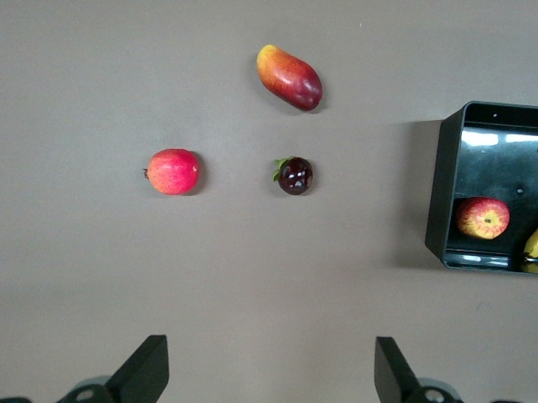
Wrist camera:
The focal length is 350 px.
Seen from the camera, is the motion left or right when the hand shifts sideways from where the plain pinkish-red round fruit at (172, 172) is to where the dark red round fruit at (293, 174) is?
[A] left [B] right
[B]
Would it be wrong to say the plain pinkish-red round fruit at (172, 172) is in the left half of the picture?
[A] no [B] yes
[A]
